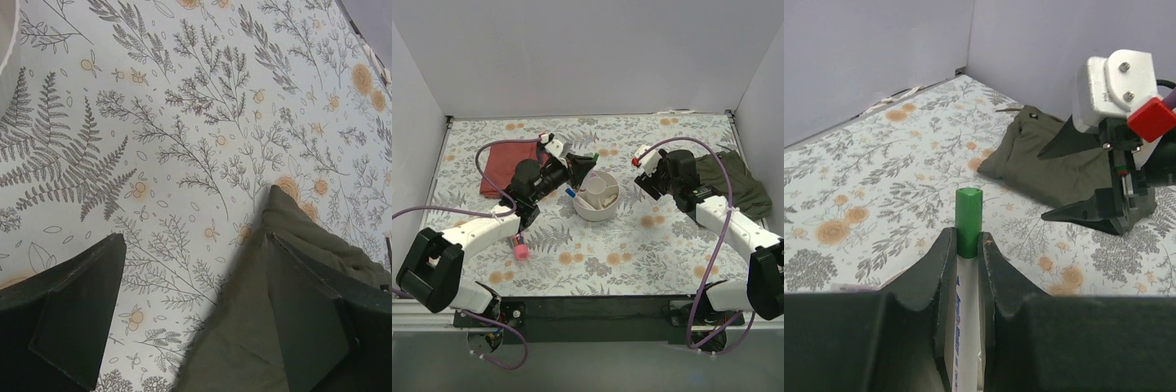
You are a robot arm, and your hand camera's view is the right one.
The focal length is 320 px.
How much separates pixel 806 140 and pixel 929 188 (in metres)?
0.25

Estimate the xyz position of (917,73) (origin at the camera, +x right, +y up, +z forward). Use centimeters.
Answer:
(-14.2, 27.6, 72.1)

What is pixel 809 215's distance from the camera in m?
0.43

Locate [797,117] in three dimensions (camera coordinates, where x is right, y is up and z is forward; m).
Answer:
(-0.310, 0.134, 0.531)

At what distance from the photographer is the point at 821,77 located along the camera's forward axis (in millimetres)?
534

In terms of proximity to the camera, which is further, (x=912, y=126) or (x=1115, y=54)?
(x=912, y=126)

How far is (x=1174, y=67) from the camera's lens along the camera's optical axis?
564mm

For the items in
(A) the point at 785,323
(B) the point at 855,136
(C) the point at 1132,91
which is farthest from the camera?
(B) the point at 855,136

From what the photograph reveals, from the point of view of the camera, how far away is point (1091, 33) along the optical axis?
0.61 m

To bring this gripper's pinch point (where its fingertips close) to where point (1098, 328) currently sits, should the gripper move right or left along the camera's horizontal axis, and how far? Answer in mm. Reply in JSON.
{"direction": "right", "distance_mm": 18}

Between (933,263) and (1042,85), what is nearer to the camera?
(933,263)

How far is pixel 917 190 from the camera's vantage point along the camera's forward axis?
49.5 cm

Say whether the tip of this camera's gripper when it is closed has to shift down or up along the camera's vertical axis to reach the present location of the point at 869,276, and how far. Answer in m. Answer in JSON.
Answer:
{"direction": "down", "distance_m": 0.078}

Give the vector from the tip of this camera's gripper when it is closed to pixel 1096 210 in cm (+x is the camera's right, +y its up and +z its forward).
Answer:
(9.4, 0.8, 9.6)

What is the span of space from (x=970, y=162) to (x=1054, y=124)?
0.19m

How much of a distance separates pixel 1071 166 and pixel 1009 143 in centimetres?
11.7

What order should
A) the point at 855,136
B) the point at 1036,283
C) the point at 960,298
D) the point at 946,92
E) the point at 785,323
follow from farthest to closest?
the point at 946,92
the point at 855,136
the point at 1036,283
the point at 960,298
the point at 785,323

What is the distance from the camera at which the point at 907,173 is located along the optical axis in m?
0.52

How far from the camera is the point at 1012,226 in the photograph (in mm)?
478

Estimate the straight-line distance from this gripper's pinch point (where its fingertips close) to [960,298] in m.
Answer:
0.03

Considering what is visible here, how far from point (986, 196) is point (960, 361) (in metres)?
0.36

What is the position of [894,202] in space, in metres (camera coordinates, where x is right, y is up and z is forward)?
(-0.126, -0.009, 0.471)

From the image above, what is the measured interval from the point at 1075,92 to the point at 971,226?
12.2 centimetres

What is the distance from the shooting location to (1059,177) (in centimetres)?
53.6

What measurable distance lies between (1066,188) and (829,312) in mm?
516

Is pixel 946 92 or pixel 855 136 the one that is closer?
pixel 855 136

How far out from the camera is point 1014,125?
0.61m
